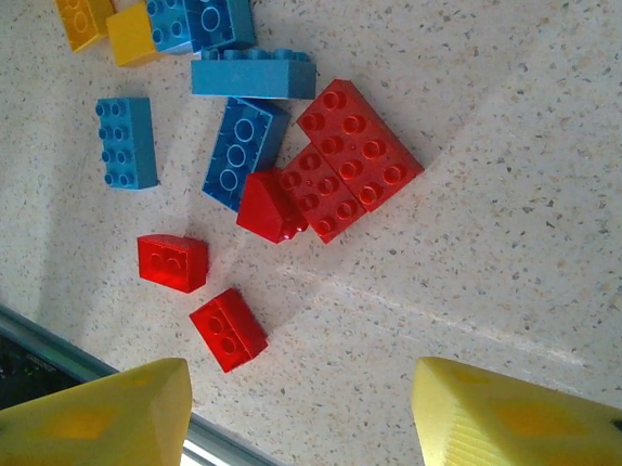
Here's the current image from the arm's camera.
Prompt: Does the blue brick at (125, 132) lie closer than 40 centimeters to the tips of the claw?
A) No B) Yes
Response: B

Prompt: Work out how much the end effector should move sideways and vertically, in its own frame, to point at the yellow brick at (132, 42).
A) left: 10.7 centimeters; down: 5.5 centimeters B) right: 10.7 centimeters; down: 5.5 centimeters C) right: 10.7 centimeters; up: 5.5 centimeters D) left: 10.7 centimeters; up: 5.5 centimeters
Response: D

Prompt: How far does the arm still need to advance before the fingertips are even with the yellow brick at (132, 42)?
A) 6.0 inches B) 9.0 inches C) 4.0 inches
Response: B

